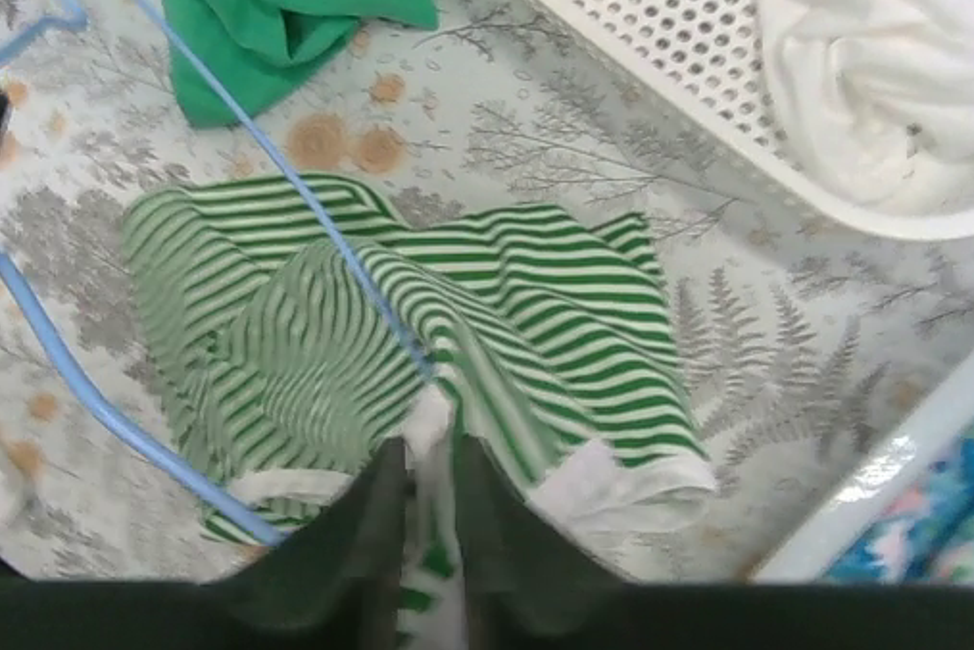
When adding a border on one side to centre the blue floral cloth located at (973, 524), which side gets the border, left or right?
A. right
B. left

A. right

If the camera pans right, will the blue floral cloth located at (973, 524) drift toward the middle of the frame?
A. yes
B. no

A. yes

